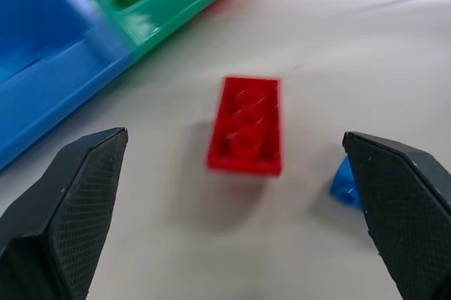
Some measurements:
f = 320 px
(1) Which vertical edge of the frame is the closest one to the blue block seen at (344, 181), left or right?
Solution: Right
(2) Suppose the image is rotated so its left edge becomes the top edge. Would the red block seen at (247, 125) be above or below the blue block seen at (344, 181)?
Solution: Above
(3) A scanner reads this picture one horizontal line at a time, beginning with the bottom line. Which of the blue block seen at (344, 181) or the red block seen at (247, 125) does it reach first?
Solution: The blue block
